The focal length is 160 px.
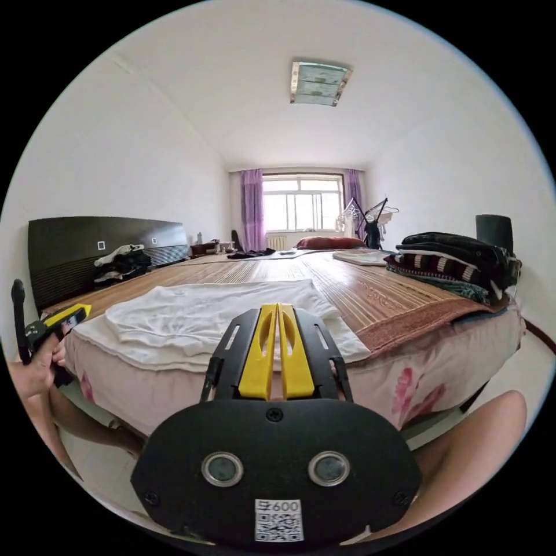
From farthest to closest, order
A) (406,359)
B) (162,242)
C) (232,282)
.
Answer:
(162,242) → (232,282) → (406,359)

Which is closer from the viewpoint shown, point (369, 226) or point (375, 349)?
point (375, 349)

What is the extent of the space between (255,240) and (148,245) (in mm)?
3075

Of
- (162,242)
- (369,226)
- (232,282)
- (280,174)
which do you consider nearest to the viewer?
(232,282)

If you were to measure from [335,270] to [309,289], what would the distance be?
0.25m

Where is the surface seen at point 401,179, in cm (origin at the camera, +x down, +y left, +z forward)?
(-217.7, -249.9, 236.7)

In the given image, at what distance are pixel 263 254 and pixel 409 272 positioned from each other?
1570 mm

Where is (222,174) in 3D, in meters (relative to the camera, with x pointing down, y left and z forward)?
(-2.922, 1.500, 3.569)

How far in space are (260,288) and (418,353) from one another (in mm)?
525

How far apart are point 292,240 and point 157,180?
11.957 feet

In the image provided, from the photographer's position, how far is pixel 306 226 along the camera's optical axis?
4502mm

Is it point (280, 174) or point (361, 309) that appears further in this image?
point (280, 174)

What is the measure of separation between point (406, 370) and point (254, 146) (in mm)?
4409

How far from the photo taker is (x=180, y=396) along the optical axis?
0.19 metres

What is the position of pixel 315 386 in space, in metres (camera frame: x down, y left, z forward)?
(0.043, -0.016, 0.062)

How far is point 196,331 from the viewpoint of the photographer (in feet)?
1.13

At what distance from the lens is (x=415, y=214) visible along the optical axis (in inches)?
88.21

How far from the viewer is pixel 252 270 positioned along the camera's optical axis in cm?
98.3

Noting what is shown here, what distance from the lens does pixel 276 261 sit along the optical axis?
125.7 cm

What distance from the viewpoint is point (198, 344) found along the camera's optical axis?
0.921ft

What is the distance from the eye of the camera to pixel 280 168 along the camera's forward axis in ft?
12.83

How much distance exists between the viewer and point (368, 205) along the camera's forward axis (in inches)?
149.26
